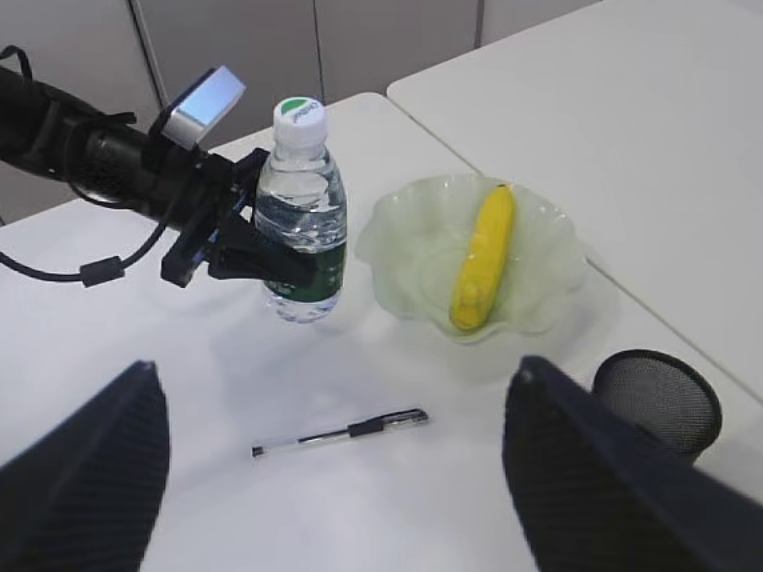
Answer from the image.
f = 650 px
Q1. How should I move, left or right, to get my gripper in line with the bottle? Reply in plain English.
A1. Confirmed: left.

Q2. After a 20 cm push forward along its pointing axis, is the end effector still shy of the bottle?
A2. Yes

